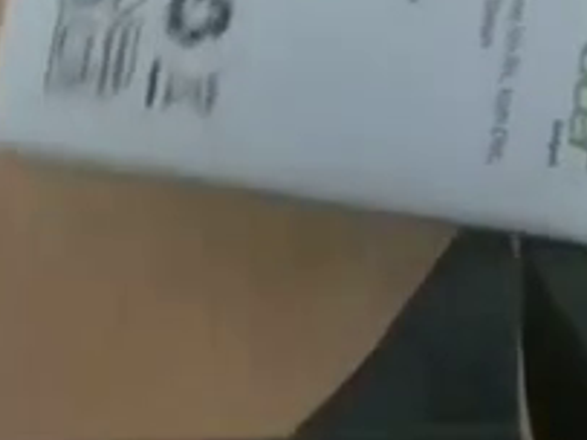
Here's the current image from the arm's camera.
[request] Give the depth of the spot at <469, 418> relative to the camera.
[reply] 64 millimeters
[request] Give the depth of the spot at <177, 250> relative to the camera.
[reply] 122 millimeters
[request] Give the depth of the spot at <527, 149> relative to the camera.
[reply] 95 millimeters
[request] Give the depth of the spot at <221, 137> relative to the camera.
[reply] 97 millimeters
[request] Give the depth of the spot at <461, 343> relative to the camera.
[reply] 75 millimeters
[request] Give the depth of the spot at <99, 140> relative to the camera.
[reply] 98 millimeters
